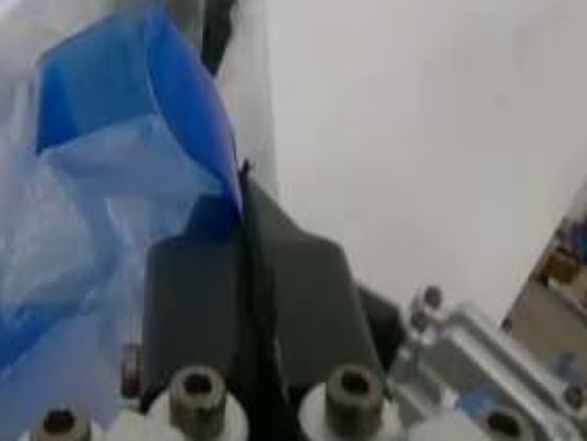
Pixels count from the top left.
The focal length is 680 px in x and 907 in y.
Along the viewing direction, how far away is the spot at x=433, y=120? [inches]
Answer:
20.7
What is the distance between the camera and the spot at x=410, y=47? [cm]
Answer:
48.1
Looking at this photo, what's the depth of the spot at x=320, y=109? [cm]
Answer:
45.5
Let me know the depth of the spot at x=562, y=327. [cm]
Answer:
270.6
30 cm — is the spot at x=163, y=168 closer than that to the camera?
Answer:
Yes.
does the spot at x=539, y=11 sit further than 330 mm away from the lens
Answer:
Yes.
